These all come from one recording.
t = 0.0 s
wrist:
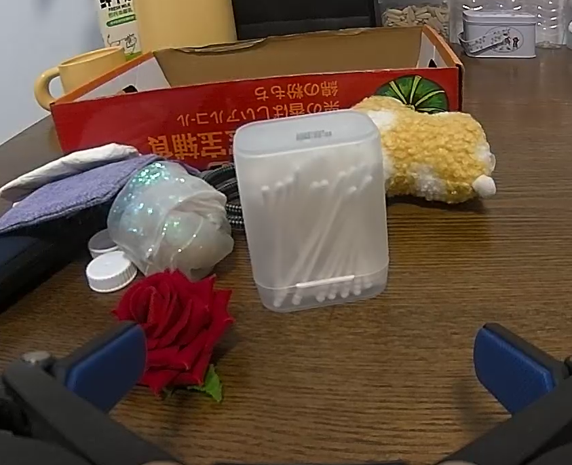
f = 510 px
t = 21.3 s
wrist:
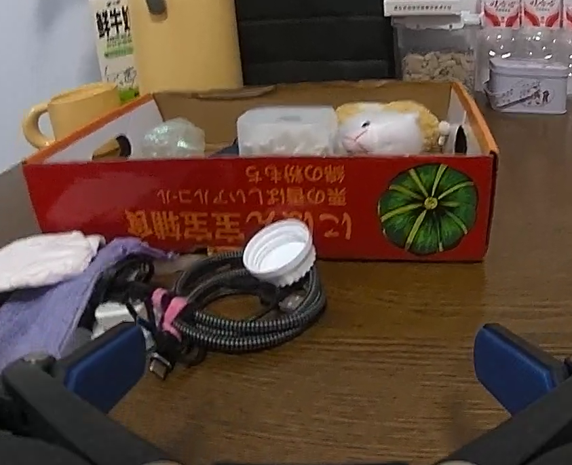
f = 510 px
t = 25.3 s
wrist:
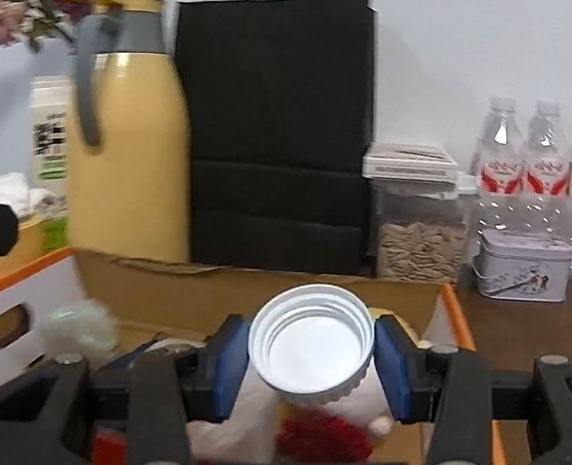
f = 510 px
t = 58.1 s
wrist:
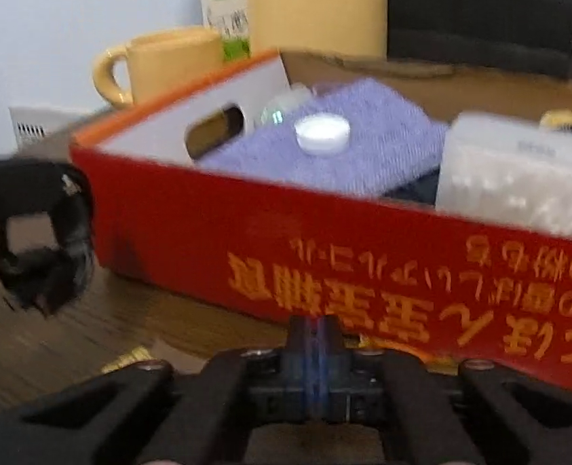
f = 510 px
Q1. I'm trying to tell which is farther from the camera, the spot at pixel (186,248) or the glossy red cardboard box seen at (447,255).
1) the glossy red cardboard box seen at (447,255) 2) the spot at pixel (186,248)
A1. 2)

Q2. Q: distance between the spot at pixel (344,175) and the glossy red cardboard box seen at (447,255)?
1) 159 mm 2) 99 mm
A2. 2)

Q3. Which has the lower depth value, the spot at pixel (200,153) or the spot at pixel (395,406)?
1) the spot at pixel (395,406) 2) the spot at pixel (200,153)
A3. 1)

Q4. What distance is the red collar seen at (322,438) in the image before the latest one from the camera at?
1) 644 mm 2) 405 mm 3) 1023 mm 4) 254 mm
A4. 4)

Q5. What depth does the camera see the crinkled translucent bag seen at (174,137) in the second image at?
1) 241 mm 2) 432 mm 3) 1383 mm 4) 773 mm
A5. 2)

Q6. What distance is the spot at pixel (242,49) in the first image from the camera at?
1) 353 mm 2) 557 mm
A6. 2)

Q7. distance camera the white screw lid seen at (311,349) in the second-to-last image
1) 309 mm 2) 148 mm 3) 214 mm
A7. 2)

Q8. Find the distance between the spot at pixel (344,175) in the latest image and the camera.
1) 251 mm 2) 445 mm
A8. 1)

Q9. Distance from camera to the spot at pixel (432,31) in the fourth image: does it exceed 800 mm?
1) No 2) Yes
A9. 1)

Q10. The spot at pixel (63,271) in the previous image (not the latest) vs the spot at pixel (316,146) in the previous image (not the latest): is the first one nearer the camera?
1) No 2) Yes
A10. 2)

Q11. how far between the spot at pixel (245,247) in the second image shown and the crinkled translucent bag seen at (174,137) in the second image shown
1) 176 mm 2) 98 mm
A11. 1)

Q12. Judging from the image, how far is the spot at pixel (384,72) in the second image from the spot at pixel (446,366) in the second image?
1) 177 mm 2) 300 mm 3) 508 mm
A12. 3)

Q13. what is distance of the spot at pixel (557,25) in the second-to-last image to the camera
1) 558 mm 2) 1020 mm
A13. 1)

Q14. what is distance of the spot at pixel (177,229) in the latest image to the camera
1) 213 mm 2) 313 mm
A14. 1)

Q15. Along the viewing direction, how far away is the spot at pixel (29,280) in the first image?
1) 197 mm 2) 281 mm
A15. 2)

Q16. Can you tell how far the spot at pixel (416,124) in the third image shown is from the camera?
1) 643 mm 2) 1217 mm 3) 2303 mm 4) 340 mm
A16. 1)

